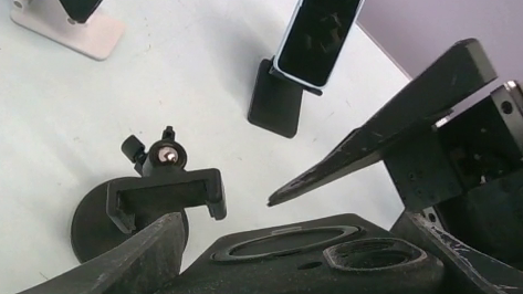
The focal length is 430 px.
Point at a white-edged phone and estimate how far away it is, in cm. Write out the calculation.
Position in the image: (324, 20)
Edge pixels: (295, 11), (347, 33)
Apparent span = √((347 - 295)² + (33 - 11)²) = 56 px
Physical span ≈ 7.0 cm
Depth = focal length · physical span / apparent span = 430 · 7.0 / 56 = 53.8 cm
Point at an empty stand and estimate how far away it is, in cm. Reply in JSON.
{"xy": [161, 199], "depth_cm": 29.4}
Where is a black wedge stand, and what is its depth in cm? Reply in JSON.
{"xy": [278, 101], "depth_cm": 60.2}
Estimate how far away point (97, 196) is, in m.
0.438
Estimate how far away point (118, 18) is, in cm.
55.3
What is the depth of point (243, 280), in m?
0.104
